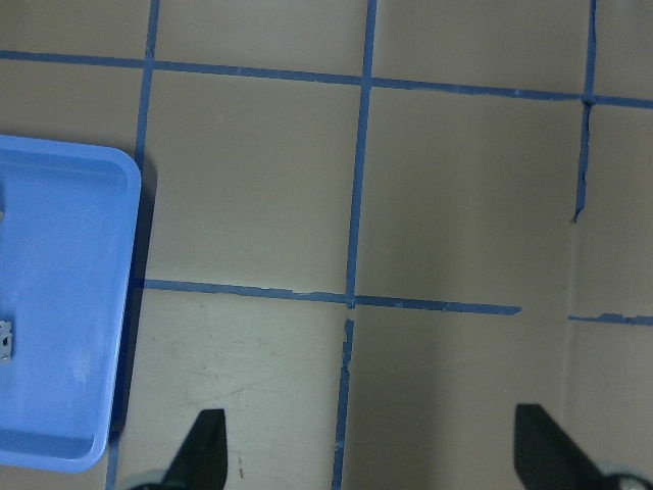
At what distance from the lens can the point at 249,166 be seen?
1.689 feet

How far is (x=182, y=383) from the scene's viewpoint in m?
0.508

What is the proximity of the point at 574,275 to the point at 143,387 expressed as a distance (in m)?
0.481

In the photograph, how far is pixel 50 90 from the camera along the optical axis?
516 millimetres

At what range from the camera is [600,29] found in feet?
1.711

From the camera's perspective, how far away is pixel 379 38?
0.520m

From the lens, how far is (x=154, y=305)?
0.510 metres

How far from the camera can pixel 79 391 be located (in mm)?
505

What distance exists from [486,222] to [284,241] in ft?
0.723

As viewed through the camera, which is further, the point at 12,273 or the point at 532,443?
the point at 12,273

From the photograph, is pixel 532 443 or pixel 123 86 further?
pixel 123 86

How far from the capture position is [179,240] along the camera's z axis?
1.680 ft

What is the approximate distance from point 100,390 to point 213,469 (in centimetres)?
44.0

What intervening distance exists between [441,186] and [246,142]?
217 millimetres

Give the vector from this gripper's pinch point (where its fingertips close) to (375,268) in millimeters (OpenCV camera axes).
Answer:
(38, -33, 352)

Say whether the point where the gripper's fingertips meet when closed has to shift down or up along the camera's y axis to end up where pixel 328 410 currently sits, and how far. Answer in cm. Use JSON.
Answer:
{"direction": "down", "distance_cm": 11.9}

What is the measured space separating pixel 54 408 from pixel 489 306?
47.9 cm

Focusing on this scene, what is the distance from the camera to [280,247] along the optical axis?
513mm

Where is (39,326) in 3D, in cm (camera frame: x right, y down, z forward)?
(-31.2, 8.5, 50.8)

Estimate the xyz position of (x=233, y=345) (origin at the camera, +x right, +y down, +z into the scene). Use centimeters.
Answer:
(-10.4, 10.6, 50.9)

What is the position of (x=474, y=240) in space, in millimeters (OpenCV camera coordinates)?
(158, -7, 514)

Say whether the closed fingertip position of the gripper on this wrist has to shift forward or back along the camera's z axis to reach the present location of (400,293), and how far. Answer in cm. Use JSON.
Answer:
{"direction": "forward", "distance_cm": 35.2}

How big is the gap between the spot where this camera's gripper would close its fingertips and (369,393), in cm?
36.4

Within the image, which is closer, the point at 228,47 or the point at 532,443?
the point at 532,443

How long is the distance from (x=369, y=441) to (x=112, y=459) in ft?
0.904
